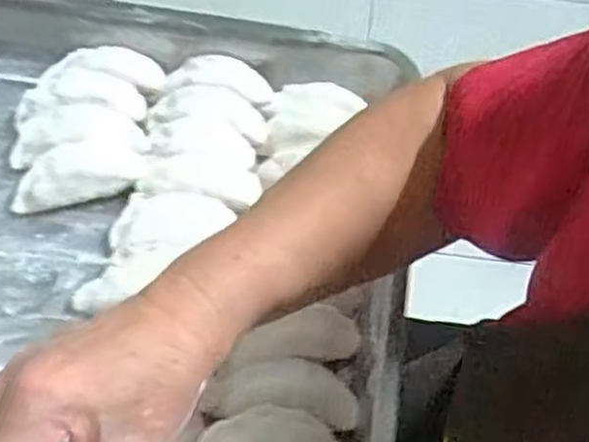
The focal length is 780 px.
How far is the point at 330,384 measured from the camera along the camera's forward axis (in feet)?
1.594

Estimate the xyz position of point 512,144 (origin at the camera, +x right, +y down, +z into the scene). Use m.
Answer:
(0.094, -0.033, 0.331)

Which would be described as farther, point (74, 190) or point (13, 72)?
point (13, 72)

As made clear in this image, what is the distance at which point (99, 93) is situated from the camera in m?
0.589

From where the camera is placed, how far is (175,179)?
0.555m

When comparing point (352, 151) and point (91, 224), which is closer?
point (352, 151)

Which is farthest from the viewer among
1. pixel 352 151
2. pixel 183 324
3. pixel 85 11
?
pixel 85 11

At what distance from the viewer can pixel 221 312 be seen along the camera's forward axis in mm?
349

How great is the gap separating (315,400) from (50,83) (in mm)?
309

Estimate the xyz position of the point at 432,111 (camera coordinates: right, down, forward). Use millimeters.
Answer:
(73, -58, 410)

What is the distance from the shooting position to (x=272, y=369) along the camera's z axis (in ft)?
1.596

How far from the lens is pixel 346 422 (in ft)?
1.543

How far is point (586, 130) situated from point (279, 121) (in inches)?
12.88

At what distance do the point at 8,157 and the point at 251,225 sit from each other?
0.288m

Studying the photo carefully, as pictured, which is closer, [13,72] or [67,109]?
[67,109]

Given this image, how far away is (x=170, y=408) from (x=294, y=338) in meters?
0.188

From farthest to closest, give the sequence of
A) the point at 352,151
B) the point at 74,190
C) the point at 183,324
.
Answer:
1. the point at 74,190
2. the point at 352,151
3. the point at 183,324

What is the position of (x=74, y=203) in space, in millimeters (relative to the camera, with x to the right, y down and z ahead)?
(-157, -13, 560)

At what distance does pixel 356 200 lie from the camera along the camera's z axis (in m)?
0.380

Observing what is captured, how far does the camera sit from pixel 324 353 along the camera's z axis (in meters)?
0.498

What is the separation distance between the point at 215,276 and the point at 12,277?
0.244 m

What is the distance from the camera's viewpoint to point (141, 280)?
511 millimetres

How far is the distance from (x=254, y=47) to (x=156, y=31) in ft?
0.253
